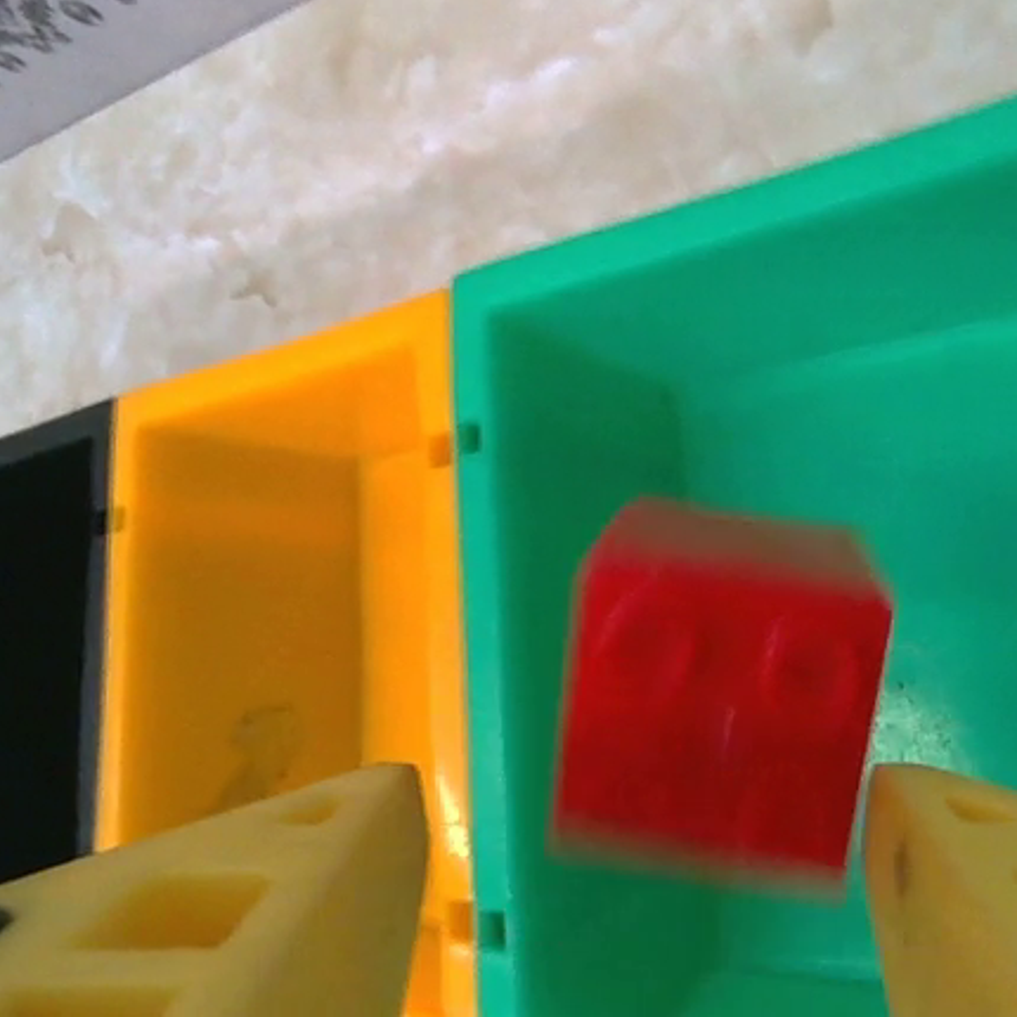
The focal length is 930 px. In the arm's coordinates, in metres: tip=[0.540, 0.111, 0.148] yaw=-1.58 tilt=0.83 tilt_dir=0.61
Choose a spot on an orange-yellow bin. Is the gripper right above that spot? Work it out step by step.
Orange-yellow bin: at (284, 556)
Going straight down, the gripper lands at: (961, 716)
Gap right in the picture ≈ -0.185 m
Gap up in the picture ≈ 0.041 m
Picture right, in the arm's axes = (cos(yaw), sin(yaw)) = (cos(-1.58), sin(-1.58)) = (-0.009, -1.000)
Picture up, in the arm's axes = (-sin(yaw), cos(yaw)) = (1.000, -0.009)
Move = gap right × picture right + gap up × picture up = -0.185 × (-0.009, -1.000) + 0.041 × (1.000, -0.009) = (0.043, 0.185) m
New position = tip + move = (0.540, 0.111) + (0.043, 0.185) = (0.583, 0.296) m
Length of the move = √(0.043² + 0.185²) = 0.190 m
Lined up (within 0.02 m)? 0.190 ≥ 0.02, so no
